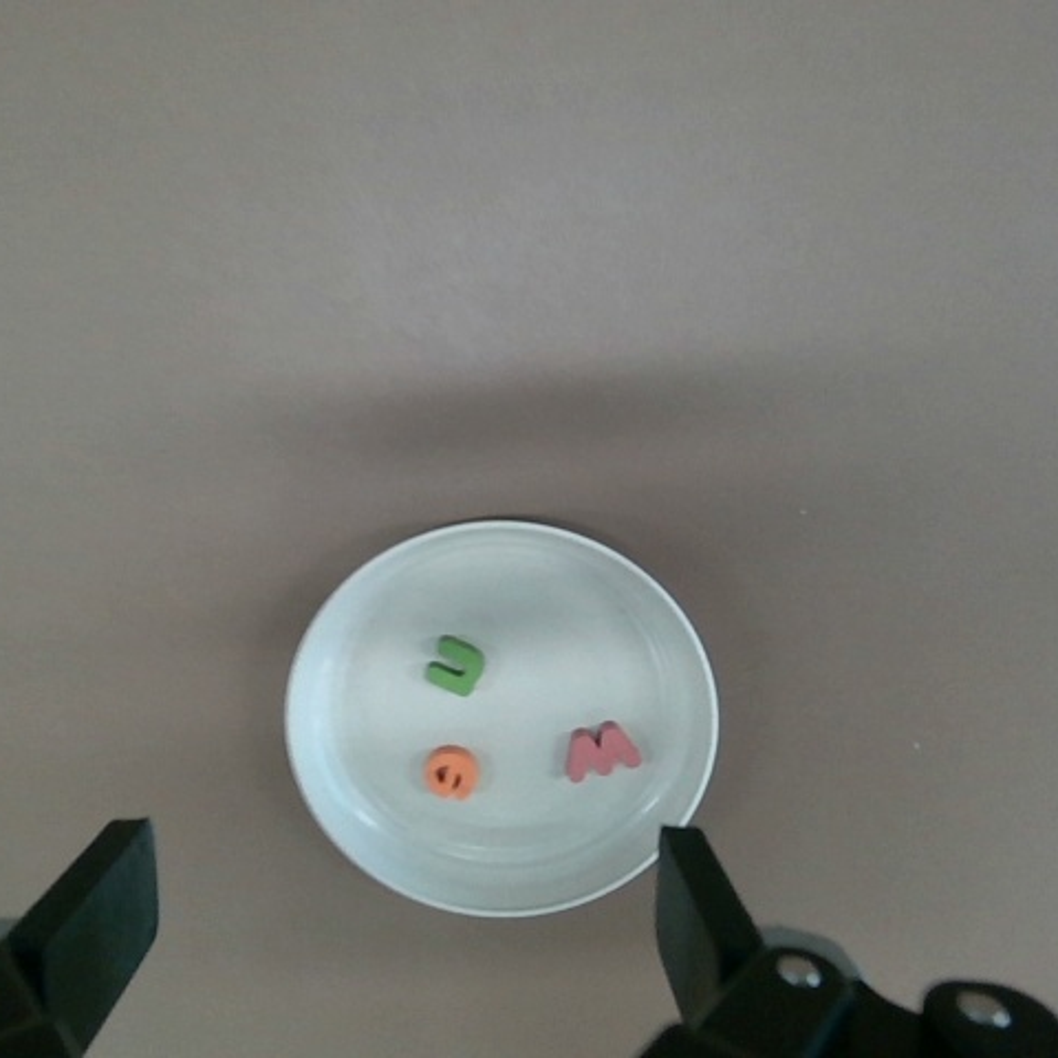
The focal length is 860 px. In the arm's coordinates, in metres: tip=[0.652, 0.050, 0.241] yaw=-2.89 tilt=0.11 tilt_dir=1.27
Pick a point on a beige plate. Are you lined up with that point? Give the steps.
Beige plate: at (510, 576)
Spot straight below the gripper: (470, 556)
Gap right in the image ~ 0.018 m
Gap up in the image ~ -0.010 m
Image right, in the arm's axes = (cos(yaw), sin(yaw)) = (cos(-2.89), sin(-2.89)) = (-0.969, -0.249)
Image up, in the arm's axes = (-sin(yaw), cos(yaw)) = (0.249, -0.969)
Move = gap right * image right + gap up * image up = 0.018 * (-0.969, -0.249) + (-0.010) * (0.249, -0.969) = (-0.020, 0.005) m
New position = tip + move = (0.652, 0.050) + (-0.020, 0.005) = (0.632, 0.055) m
Distance to move = sqrt((-0.020)**2 + 0.005**2) = 0.021 m
Lined up (within 0.02 m)? 0.021 >= 0.02, so no
